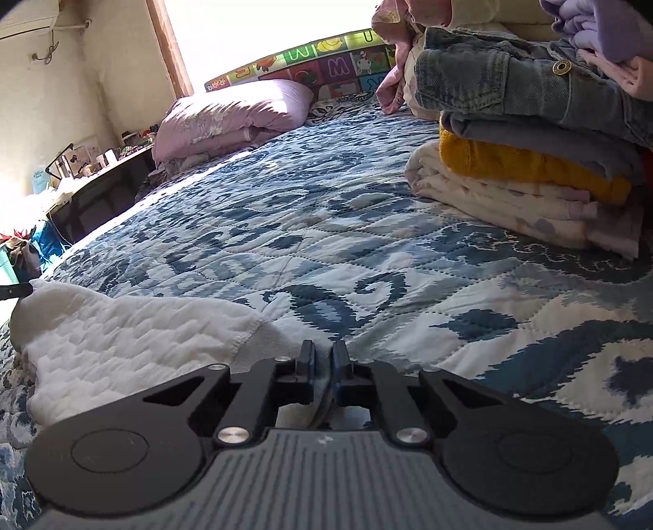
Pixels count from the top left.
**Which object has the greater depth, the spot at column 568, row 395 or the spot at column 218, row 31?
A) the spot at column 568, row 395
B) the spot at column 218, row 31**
B

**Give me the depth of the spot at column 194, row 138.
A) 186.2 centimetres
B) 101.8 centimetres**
B

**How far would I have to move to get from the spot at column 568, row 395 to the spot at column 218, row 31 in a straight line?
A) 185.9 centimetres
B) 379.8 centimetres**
A

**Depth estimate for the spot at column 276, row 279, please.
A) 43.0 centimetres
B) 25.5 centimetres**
B

